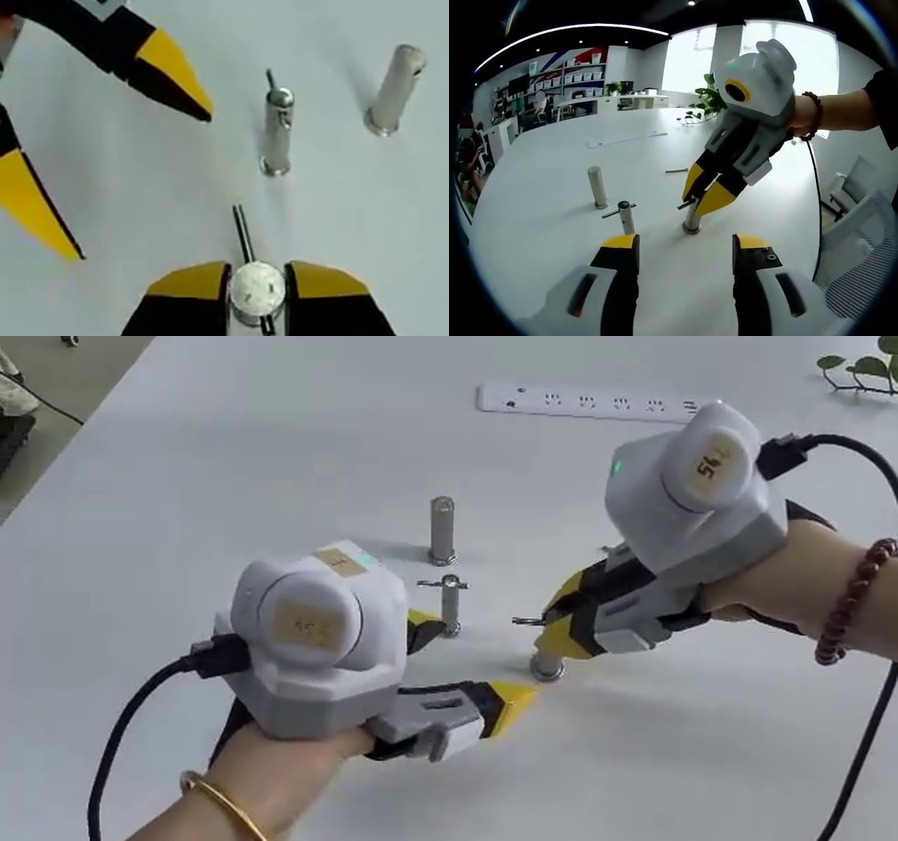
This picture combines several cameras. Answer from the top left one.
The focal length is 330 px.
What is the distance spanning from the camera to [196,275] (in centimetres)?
10.6

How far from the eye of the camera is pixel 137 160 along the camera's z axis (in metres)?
0.213

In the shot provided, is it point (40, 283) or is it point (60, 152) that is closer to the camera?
point (40, 283)

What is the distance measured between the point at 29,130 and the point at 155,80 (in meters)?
0.153

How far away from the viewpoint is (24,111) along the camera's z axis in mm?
245

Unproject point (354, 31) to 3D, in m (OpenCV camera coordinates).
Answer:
(0.119, -0.122, 0.263)

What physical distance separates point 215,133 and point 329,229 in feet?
0.318

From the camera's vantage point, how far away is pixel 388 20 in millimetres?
270

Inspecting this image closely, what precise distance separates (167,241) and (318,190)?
94mm

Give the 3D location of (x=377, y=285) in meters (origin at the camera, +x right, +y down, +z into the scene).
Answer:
(0.082, 0.068, 0.159)

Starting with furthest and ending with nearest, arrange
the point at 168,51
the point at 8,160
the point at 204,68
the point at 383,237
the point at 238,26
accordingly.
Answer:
1. the point at 238,26
2. the point at 204,68
3. the point at 383,237
4. the point at 168,51
5. the point at 8,160

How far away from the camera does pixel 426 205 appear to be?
7.00 inches

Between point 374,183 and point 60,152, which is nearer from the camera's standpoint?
point 374,183

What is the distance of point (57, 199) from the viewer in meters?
0.201

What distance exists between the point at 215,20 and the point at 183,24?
0.031 metres

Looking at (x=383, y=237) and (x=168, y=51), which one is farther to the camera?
(x=383, y=237)

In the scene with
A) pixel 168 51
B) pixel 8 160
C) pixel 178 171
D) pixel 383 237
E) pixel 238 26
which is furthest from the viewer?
pixel 238 26

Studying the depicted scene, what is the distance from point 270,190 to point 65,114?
0.170 metres

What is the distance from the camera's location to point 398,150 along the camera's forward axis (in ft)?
0.655

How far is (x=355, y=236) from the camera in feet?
0.575

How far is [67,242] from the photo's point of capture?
0.364 ft

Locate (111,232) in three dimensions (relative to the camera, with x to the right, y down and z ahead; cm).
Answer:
(-6.8, 4.0, 18.8)

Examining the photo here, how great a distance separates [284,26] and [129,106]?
0.155m
